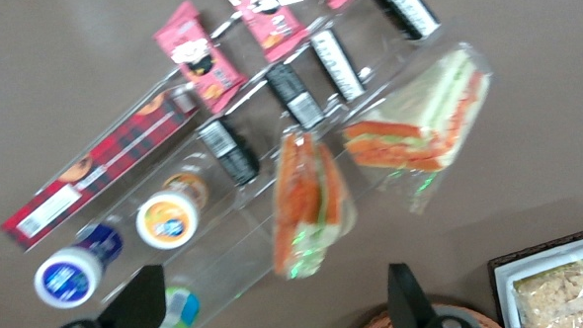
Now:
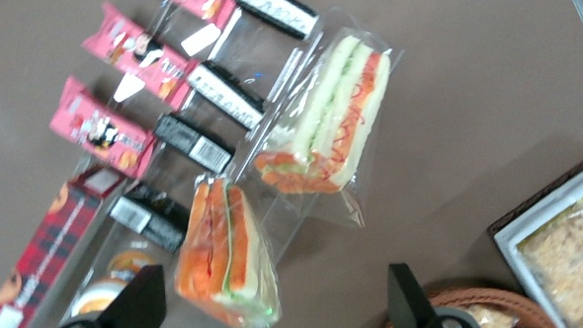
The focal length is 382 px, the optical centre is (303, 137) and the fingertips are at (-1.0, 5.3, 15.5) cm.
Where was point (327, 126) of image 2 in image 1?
[443, 116]
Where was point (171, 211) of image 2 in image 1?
[248, 149]
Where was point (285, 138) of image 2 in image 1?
[401, 114]
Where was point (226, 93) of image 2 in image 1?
[340, 61]
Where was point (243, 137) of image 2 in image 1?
[336, 105]
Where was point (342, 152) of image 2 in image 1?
[451, 140]
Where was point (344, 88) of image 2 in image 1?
[455, 90]
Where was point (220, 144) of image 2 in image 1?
[318, 104]
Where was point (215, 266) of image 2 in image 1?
[310, 201]
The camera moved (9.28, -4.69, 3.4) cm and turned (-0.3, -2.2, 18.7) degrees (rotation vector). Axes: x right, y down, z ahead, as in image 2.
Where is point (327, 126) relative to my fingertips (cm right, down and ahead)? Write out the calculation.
In image 1: (443, 116)
Lens distortion: small
Corrected for the turn = (443, 116) rotated by (0.3, 2.2, -18.7) degrees = (445, 67)
Disparity in x = 445 - 327 = 118 px
Pixels from centre = 445 - 303 = 142 px
Depth = (focal length · move right - pixels from centre · move ahead) / disparity = (382 · 9.28 - 142 · 3.4) / 118 = (3544.96 - 482.8) / 118 = 3062.16 / 118 = 26.0 cm
Right of the camera = (x - centre x) · depth / focal length = (327 - 303) · 26.0 / 382 = 1.6 cm
Down from the camera = (y - centre y) · depth / focal length = (126 - 137) · 26.0 / 382 = -0.7 cm
Offset = (right, down, depth) - fingertips = (1.6, -0.7, 26.0) - (-1.0, 5.3, 15.5) = (2.6, -6.0, 10.5) cm
Between the fingers? no
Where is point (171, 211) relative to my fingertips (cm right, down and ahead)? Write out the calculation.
In image 1: (248, 149)
Lens distortion: small
Corrected for the turn = (248, 149) rotated by (0.3, 2.2, -18.7) degrees = (269, 162)
Disparity in x = 269 - 171 = 98 px
Pixels from centre = 269 - 303 = -34 px
Depth = (focal length · move right - pixels from centre · move ahead) / disparity = (382 · 9.28 - (-34) · 3.4) / 98 = (3544.96 - (-115.6)) / 98 = 3660.56 / 98 = 37.4 cm
Right of the camera ≈ -13.0 cm
Down from the camera ≈ 7.4 cm
Offset = (right, down, depth) - fingertips = (-13.0, 7.4, 37.4) - (-1.0, 5.3, 15.5) = (-12.0, 2.1, 21.9) cm
Between the fingers? no
